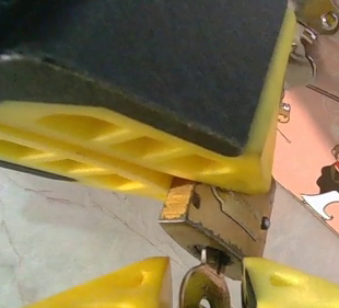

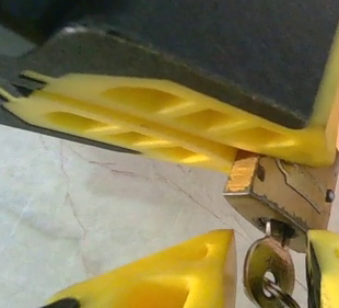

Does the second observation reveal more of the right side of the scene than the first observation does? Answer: no
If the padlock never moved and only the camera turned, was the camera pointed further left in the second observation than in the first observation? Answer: yes
